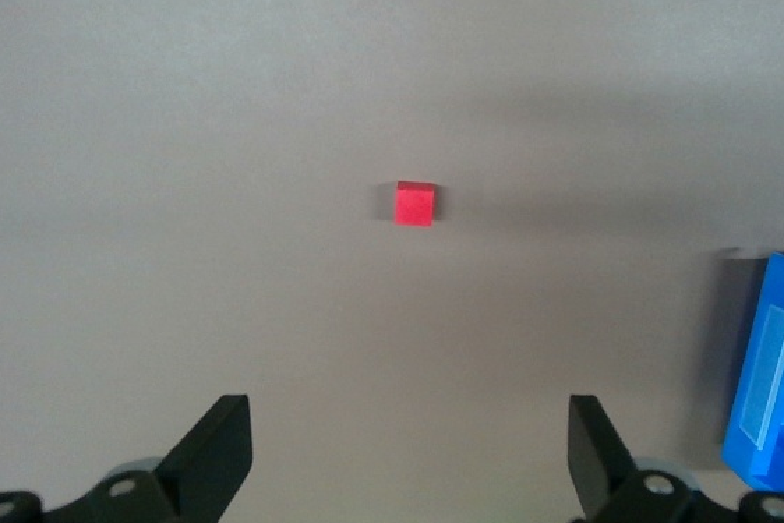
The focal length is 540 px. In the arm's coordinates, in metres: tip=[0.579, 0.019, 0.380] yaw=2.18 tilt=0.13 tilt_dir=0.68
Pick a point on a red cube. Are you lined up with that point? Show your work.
Red cube: pixel (415, 200)
Where the gripper would land: (430, 213)
Gap right in the picture ≈ -0.014 m
Gap up in the picture ≈ 0.012 m
Picture right, in the arm's axes = (cos(yaw), sin(yaw)) = (cos(2.18), sin(2.18)) = (-0.572, 0.820)
Picture up, in the arm's axes = (-sin(yaw), cos(yaw)) = (-0.820, -0.572)
Move = gap right * picture right + gap up * picture up = -0.014 * (-0.572, 0.820) + 0.012 * (-0.820, -0.572) = (-0.002, -0.018) m
Goal = tip + move = (0.579, 0.019) + (-0.002, -0.018) = (0.577, 0.001) m
Length of the move = sqrt((-0.002)^2 + (-0.018)^2) = 0.018 m
Lined up (within 0.02 m)? 0.018 < 0.02, so yes
